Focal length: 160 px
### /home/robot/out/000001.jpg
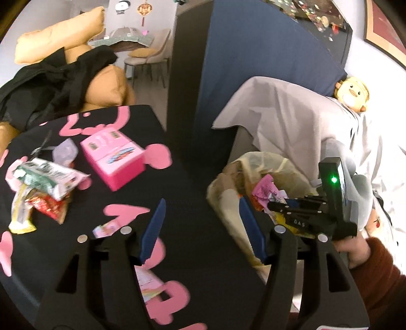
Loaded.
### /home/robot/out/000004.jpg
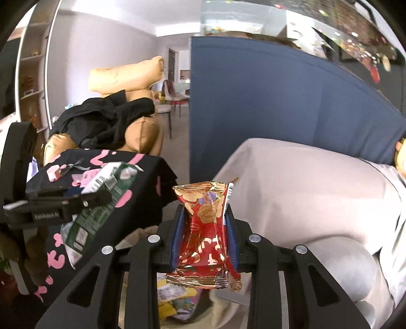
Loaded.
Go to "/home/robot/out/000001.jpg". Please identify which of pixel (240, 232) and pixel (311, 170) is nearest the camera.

Pixel (240, 232) is closer to the camera.

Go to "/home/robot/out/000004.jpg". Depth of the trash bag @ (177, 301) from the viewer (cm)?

Close to 19.2 centimetres.

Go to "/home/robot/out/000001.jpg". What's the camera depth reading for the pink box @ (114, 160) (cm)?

Looks like 20.7 centimetres.

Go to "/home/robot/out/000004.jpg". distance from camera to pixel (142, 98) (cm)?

That's 65.3 centimetres.

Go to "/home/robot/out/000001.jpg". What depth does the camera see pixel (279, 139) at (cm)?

Roughly 35.4 centimetres.

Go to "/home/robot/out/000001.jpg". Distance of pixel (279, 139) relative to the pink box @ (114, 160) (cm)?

My estimate is 36.1 centimetres.

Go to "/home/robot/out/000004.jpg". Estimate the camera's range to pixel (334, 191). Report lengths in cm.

17.3 centimetres from the camera.

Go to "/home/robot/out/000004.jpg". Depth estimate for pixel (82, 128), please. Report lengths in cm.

Pixel (82, 128) sits about 61.1 centimetres away.

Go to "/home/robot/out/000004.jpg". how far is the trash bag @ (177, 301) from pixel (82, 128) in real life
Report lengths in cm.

~83.8 centimetres

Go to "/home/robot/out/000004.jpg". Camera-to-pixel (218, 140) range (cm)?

Estimated at 42.7 centimetres.

